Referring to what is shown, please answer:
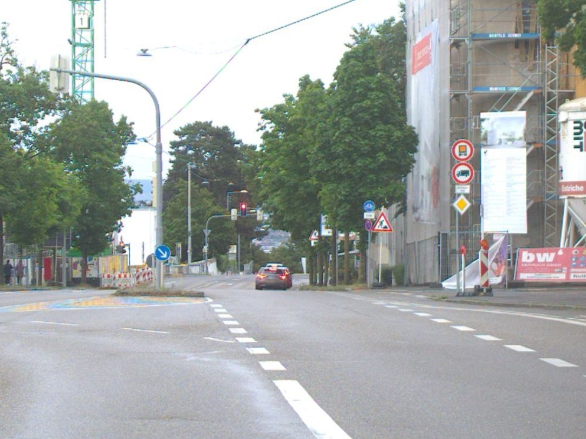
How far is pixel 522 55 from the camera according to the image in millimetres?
77374

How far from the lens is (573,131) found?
76.9m

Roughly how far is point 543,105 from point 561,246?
24.9ft

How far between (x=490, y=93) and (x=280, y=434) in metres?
64.3

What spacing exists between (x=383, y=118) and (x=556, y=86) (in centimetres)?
649

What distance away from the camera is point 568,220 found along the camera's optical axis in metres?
76.9

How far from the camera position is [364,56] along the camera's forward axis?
77.6 meters

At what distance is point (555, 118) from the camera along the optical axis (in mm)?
76904

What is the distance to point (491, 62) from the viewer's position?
7861 cm

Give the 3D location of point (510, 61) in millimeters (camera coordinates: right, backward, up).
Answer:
(8284, -77743, 5994)

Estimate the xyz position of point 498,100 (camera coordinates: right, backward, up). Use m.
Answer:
(7.91, -78.31, 4.55)

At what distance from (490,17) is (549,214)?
313 inches

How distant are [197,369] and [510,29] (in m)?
56.9

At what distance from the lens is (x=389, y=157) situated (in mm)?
76023

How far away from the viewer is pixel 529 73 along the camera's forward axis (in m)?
77.3

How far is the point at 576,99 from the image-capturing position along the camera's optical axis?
76883mm

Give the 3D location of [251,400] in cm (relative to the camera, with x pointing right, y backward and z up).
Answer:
(-38, -1848, -165)
